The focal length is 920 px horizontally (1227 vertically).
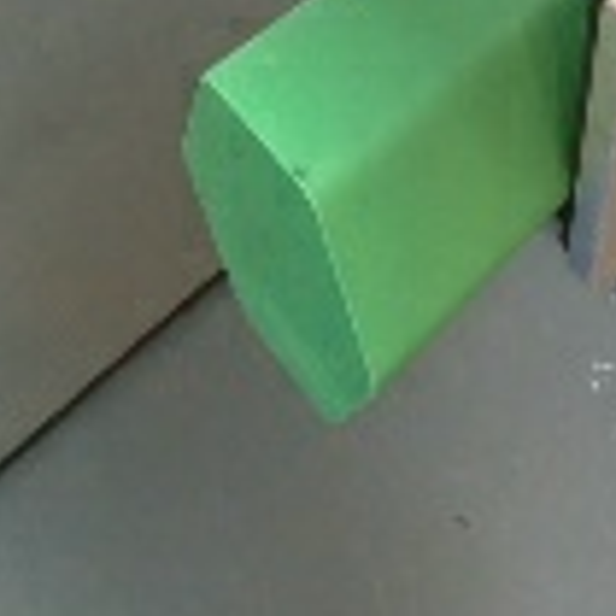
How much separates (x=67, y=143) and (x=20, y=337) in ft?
0.202

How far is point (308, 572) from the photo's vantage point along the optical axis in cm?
36.9

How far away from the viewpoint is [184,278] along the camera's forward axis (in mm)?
422

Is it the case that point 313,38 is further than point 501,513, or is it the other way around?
point 501,513

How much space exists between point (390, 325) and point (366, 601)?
10.00 inches

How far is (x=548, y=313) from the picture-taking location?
43.0cm

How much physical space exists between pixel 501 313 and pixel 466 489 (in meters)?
0.075

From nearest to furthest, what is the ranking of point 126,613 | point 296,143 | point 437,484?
1. point 296,143
2. point 126,613
3. point 437,484

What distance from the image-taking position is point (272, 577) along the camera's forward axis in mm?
368

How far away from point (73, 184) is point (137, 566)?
119mm

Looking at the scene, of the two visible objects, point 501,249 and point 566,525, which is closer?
point 501,249

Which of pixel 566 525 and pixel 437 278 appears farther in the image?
pixel 566 525

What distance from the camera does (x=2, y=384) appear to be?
1.256 ft

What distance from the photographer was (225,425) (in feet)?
1.315

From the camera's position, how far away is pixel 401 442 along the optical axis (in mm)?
396

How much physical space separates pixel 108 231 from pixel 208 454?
0.082m

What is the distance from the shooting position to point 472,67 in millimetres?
120

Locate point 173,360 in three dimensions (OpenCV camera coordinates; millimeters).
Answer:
(-58, 17, 417)

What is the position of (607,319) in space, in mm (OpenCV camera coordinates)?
(144, 4, 429)

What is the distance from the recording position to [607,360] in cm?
41.8

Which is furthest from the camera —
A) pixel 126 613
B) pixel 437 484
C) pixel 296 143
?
pixel 437 484

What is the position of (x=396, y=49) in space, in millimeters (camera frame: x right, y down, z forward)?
(12, -26, 122)
